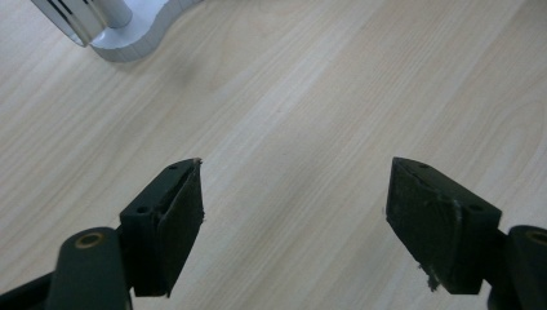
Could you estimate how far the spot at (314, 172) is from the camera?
0.181 m
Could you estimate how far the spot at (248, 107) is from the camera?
0.193 m
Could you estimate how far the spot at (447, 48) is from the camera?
0.199 m
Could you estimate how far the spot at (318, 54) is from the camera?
0.201 m
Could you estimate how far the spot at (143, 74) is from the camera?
0.202 m
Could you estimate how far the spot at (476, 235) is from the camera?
0.064 m
